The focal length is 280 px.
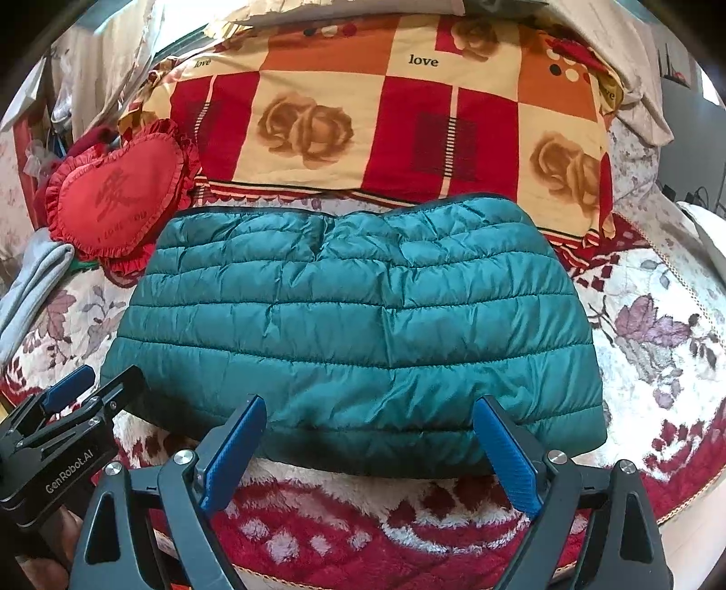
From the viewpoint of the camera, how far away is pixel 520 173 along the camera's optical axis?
0.401 meters

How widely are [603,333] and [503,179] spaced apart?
1.025ft

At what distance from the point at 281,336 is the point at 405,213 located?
7.21 inches

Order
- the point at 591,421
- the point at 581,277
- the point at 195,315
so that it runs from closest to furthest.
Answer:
1. the point at 591,421
2. the point at 195,315
3. the point at 581,277

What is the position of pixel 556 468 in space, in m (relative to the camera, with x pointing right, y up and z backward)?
(0.057, -0.044, -0.061)

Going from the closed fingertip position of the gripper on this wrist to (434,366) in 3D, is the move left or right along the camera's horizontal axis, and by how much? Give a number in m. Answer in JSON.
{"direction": "right", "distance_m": 0.042}

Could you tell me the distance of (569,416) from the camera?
13.5 cm

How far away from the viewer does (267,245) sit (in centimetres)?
22.3

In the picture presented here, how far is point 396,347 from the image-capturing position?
6.97 inches

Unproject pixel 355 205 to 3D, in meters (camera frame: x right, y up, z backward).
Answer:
(-0.019, 0.206, -0.466)

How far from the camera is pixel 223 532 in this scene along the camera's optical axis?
0.155 metres

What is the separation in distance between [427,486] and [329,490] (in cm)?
7.2

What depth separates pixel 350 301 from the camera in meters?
0.189

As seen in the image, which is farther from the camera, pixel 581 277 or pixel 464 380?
pixel 581 277

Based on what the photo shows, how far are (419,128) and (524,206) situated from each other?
0.766ft

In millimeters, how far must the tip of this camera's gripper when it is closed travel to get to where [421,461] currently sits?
62

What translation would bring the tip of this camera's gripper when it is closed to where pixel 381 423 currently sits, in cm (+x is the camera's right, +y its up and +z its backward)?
(0.8, -2.2, -2.4)

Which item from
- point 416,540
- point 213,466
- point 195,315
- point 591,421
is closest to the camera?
point 213,466

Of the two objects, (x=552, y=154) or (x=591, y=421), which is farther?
(x=552, y=154)

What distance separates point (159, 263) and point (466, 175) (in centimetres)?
48.4

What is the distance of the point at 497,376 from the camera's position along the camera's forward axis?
0.160 meters

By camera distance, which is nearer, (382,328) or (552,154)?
(382,328)

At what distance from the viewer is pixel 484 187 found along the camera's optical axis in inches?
16.52

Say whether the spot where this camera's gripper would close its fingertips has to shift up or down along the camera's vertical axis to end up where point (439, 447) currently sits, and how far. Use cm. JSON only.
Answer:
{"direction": "down", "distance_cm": 3.8}

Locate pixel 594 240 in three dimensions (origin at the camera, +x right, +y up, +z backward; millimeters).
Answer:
(394, 140, -347)

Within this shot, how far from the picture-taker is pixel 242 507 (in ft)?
0.561

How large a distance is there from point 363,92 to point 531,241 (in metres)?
0.425
